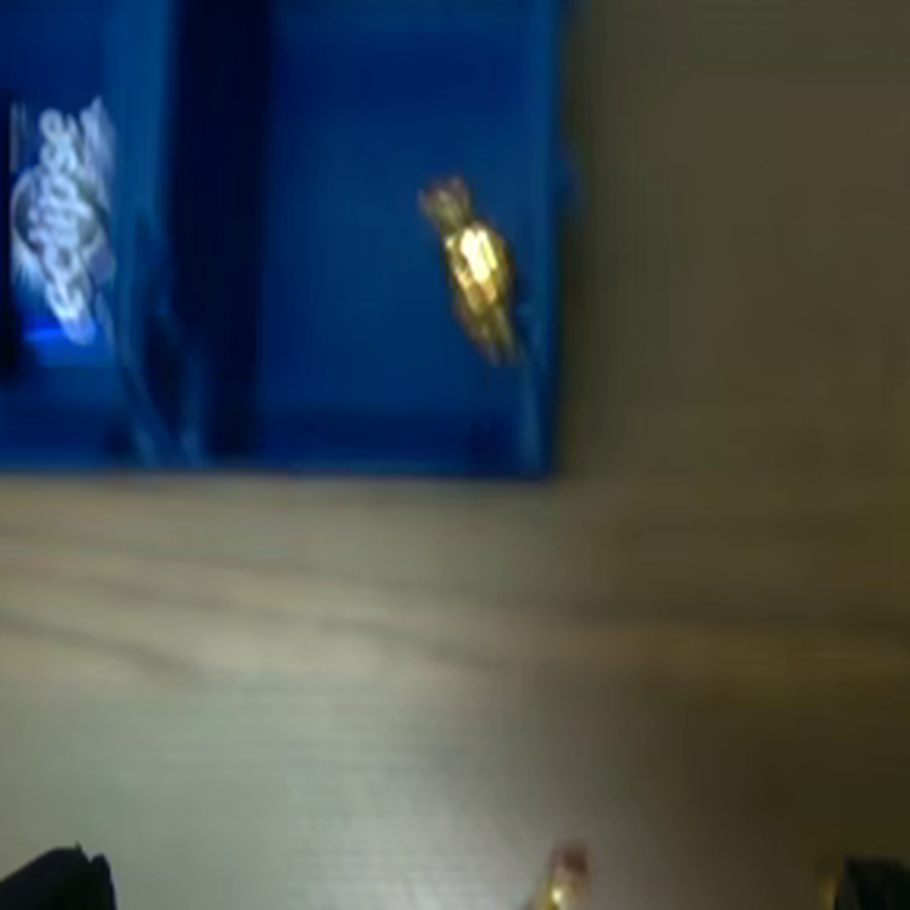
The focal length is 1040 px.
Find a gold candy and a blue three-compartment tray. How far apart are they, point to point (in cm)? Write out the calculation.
Gold candy: pixel (472, 244), depth ≈ 30.3 cm
Blue three-compartment tray: pixel (311, 86), depth ≈ 32.3 cm
Difference across the image ≈ 7.5 cm
Depth difference = 32.3 - 30.3 = 2.0 cm
Distance = √(difference across the image² + depth difference²) = √(7.5² + 2.0²) = 7.8 cm
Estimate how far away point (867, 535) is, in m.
0.308
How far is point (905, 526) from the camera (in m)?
0.308
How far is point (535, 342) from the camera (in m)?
0.267
